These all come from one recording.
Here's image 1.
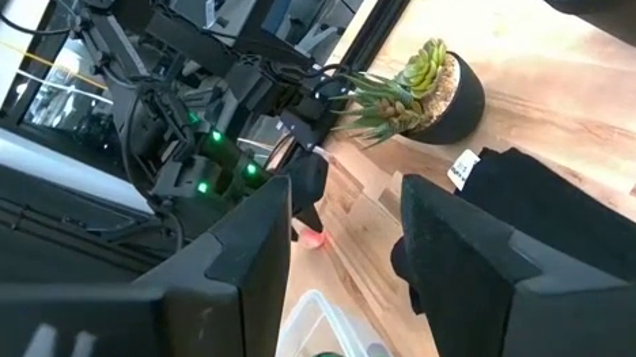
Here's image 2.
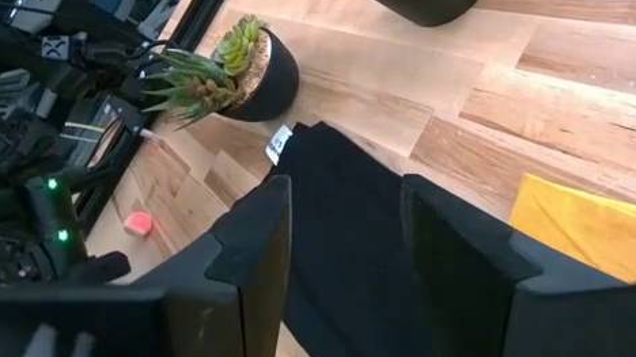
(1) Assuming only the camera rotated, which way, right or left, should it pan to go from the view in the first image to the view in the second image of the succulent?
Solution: right
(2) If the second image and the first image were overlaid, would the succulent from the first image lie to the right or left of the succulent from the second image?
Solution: right
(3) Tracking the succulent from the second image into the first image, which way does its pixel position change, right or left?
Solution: right
